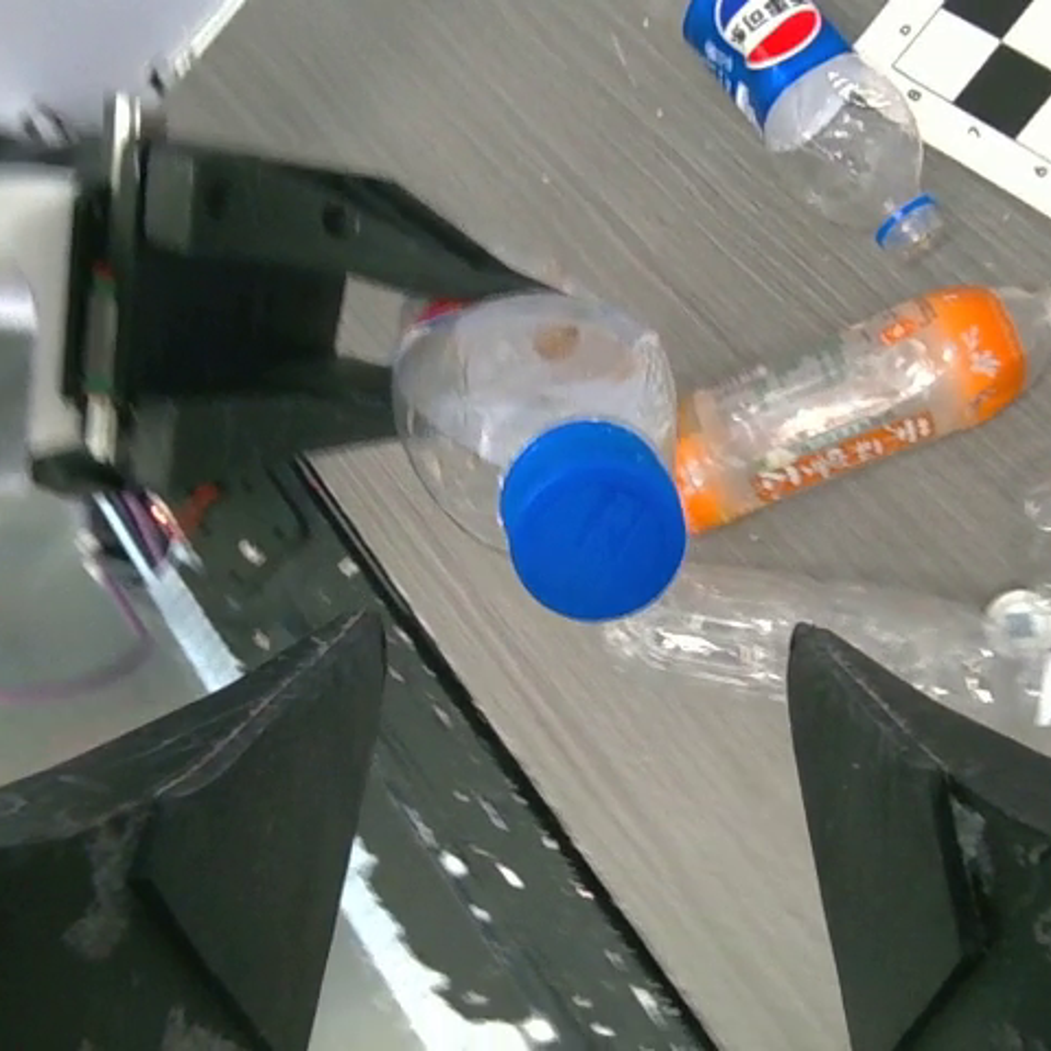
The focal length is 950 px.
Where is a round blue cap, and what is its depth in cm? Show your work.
Position in the image: (590, 504)
Opposite edges: (565, 426), (619, 615)
Size in the image = sqrt((619 - 565)**2 + (615 - 426)**2) = 197 px
Physical size ~ 3.3 cm
Distance from the camera = focal length * physical size / size in the image = 950 * 3.3 / 197 = 15.9 cm
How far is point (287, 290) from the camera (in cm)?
25.8
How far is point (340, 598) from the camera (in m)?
0.553
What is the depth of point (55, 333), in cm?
20.6
